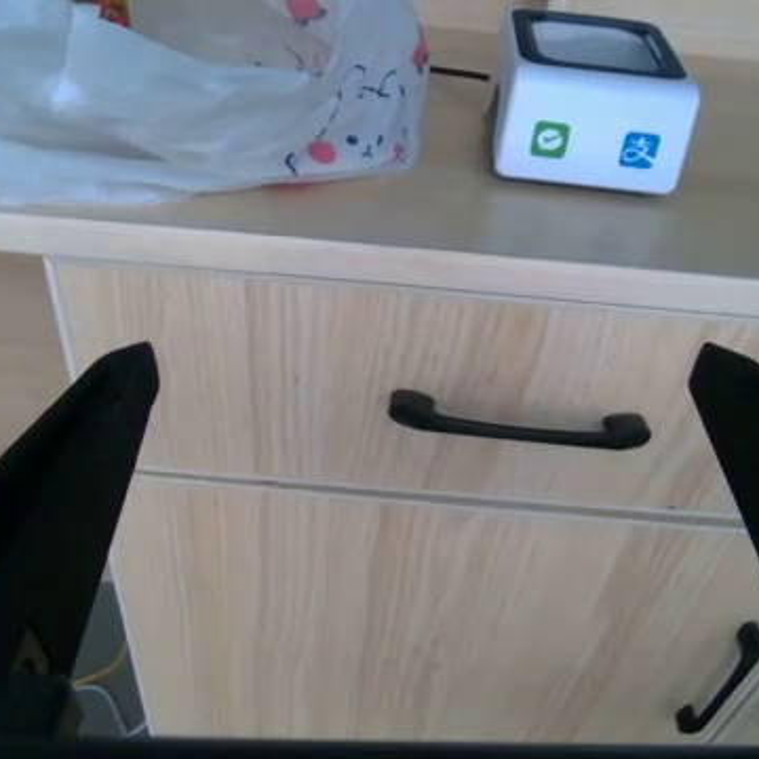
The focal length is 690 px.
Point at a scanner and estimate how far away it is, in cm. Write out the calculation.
Position in the image: (591, 95)
Opposite edges: (497, 91), (696, 113)
Size in the image = √((696 − 497)² + (113 − 91)²) = 200 px
Real size ≈ 9.7 cm
Depth = focal length × real size / size in the image = 690 × 9.7 / 200 = 33.5 cm
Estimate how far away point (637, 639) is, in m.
0.493
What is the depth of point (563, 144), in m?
0.339
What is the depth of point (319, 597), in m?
0.463
